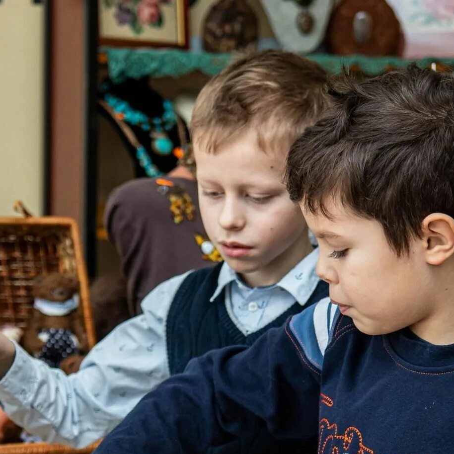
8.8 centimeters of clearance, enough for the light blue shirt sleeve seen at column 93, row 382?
No
